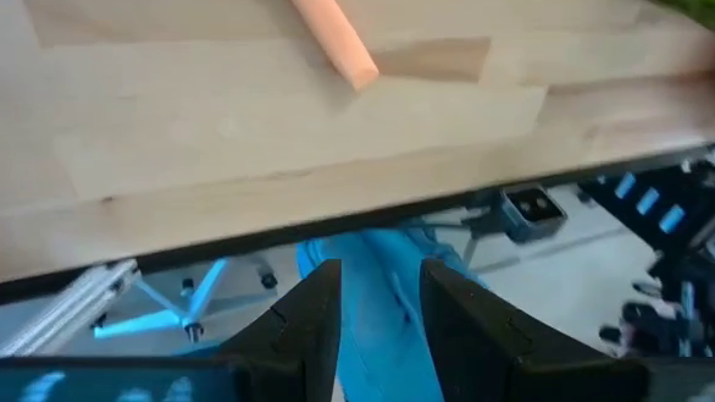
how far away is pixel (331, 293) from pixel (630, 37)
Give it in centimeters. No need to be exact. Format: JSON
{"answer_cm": 35}

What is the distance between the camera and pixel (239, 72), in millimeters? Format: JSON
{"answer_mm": 215}

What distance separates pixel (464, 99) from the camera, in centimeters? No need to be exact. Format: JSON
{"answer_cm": 29}

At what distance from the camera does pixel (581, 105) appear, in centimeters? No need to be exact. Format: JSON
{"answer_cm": 34}

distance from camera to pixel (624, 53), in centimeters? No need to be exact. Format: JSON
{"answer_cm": 32}

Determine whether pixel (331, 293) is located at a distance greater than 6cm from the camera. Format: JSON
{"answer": true}

